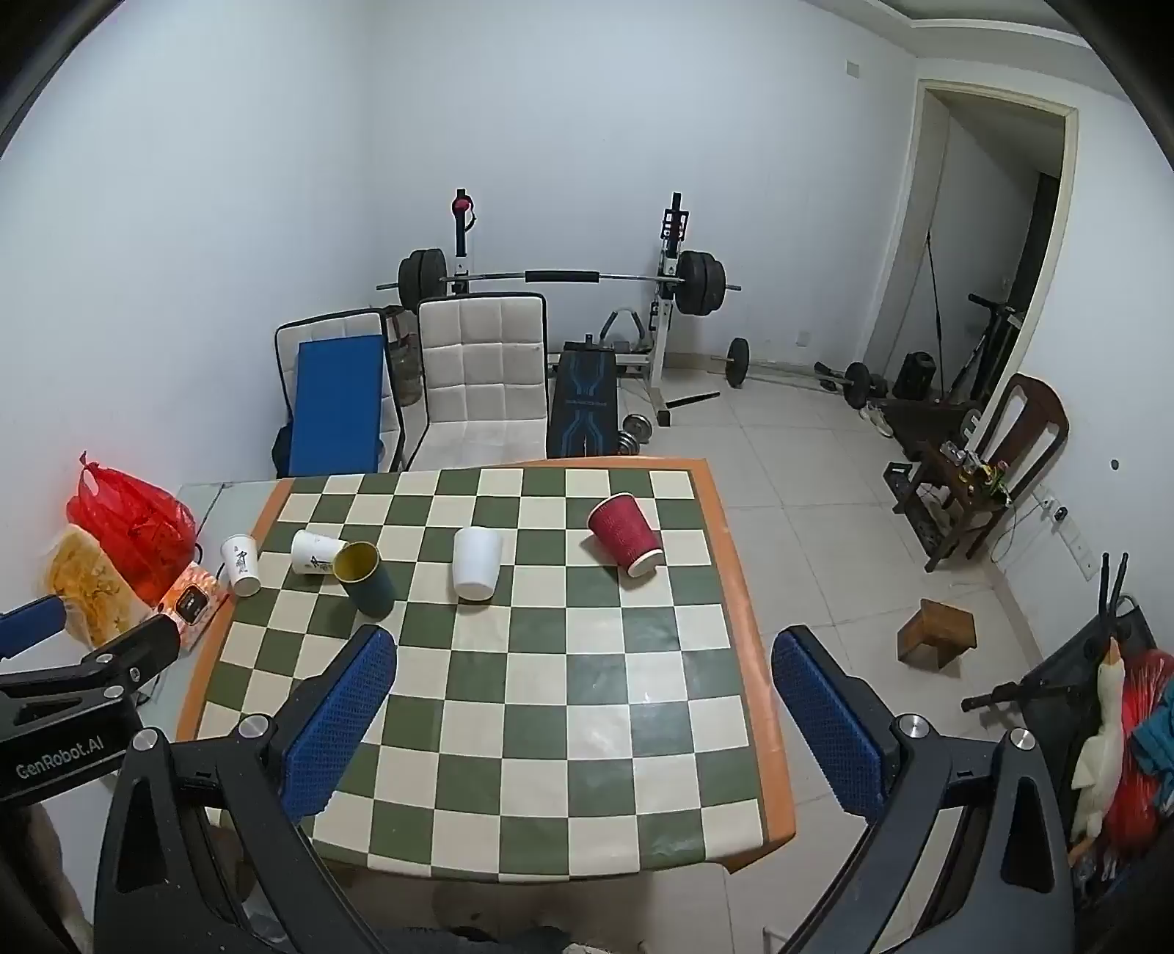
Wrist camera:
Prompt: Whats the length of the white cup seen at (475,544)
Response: Around 10.6 cm long.

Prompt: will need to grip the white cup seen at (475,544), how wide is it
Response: roughly 6.6 cm

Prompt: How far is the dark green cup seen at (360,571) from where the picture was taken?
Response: Approximately 58.4 cm.

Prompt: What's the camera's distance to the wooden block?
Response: 115.8 cm from the camera.

